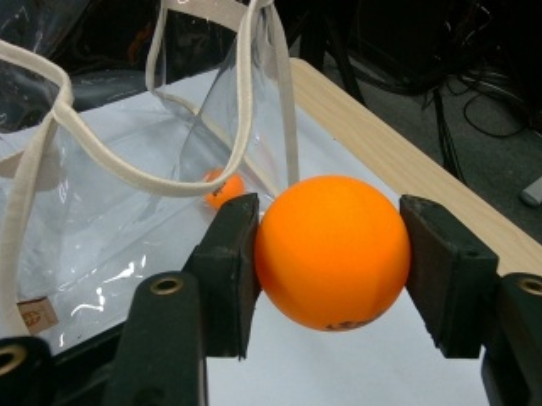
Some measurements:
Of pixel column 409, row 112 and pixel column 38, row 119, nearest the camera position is pixel column 38, row 119.
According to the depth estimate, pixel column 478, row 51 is 5.3 feet from the camera.
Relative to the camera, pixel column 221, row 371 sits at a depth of 0.9 feet.
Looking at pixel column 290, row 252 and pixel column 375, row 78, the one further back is pixel column 375, row 78.
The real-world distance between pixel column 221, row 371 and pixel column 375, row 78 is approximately 5.1 feet.
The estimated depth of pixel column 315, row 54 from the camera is 5.0 feet.
